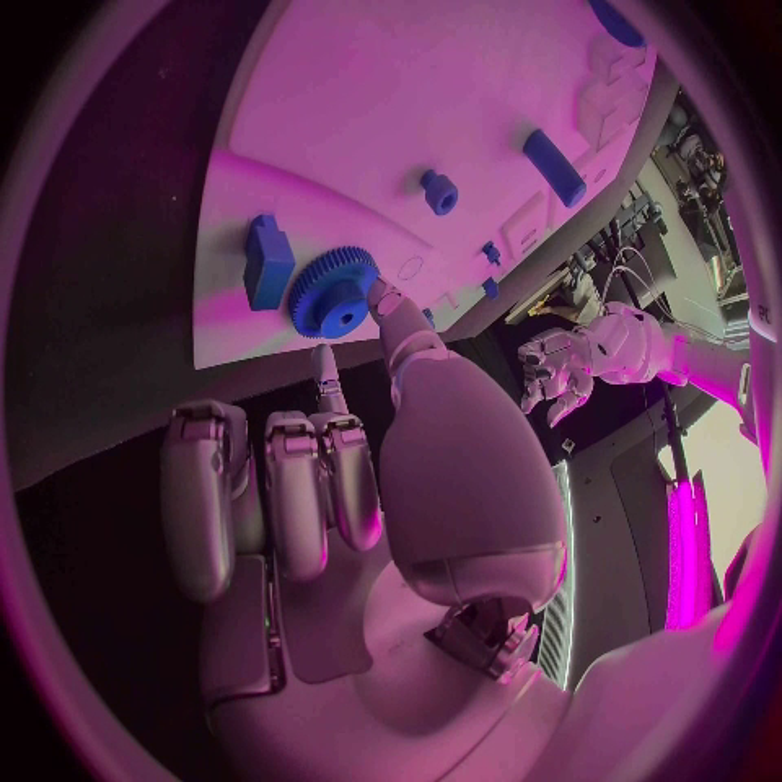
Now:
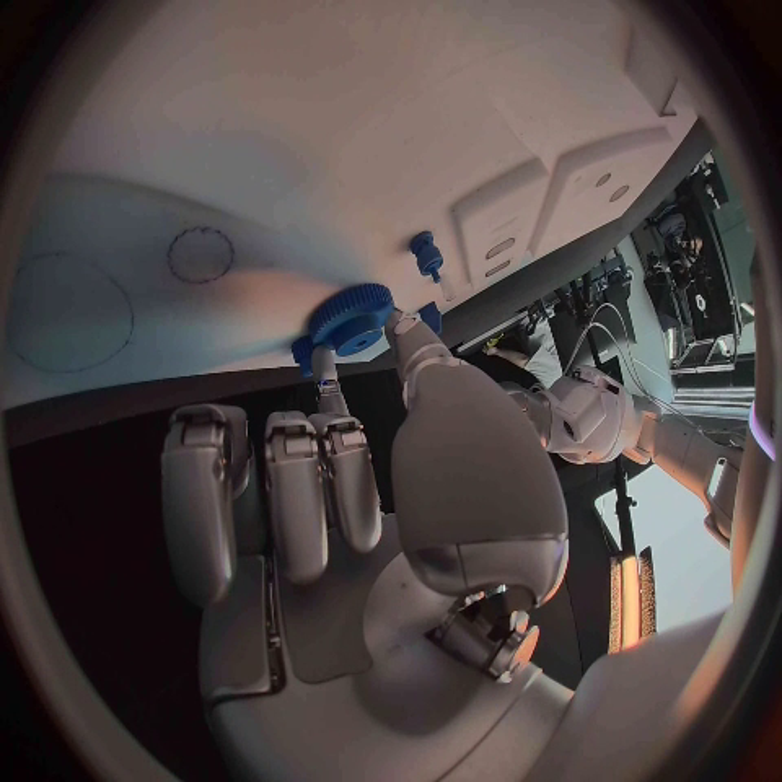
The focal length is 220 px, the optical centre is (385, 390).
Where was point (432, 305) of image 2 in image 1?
[490, 279]
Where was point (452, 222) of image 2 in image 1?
[500, 234]
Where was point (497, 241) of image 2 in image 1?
[527, 232]
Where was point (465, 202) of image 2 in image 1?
[507, 223]
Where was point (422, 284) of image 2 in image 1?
[486, 267]
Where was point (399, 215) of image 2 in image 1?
[480, 238]
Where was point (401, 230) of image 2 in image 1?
[480, 243]
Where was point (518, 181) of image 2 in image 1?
[532, 205]
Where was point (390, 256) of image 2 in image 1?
[473, 256]
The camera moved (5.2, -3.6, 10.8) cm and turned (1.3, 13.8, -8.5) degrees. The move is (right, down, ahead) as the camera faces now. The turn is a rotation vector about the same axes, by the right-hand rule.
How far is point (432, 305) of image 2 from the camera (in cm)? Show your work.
Match in image 1: (490, 279)
Lens distortion: too large to triangulate
Depth ≈ 20.4 cm
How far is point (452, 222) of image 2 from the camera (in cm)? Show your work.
Match in image 1: (500, 234)
Lens distortion: too large to triangulate
Depth ≈ 10.0 cm
